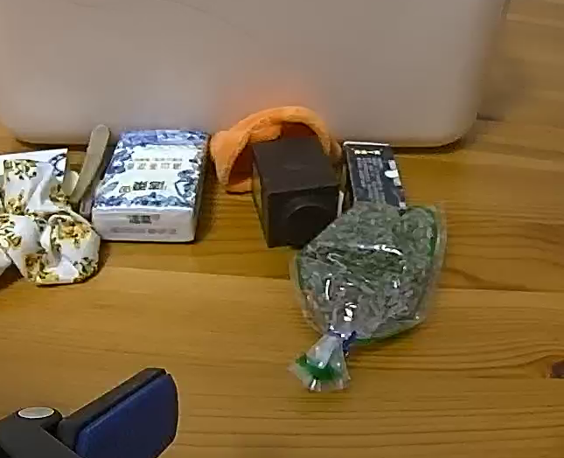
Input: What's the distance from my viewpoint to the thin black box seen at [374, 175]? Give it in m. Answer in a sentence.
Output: The z-distance from the camera to the thin black box seen at [374, 175] is 0.302 m.
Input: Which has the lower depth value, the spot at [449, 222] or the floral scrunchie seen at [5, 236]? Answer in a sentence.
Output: Of the floral scrunchie seen at [5, 236] and the spot at [449, 222], the one nearer the lens is the floral scrunchie seen at [5, 236].
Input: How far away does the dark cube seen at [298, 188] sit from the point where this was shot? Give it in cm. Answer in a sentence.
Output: From the viewpoint of this photo, the dark cube seen at [298, 188] is 28.1 cm away.
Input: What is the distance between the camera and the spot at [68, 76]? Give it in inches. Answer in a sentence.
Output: Along the camera's viewing axis, the spot at [68, 76] is 12.5 in out.
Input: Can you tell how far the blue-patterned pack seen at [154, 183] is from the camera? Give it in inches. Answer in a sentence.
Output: Relative to the camera, the blue-patterned pack seen at [154, 183] sits at a depth of 11.6 in.
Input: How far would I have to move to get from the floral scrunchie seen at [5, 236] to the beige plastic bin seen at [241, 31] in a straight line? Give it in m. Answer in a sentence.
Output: The vector from the floral scrunchie seen at [5, 236] to the beige plastic bin seen at [241, 31] has a length of 0.141 m.
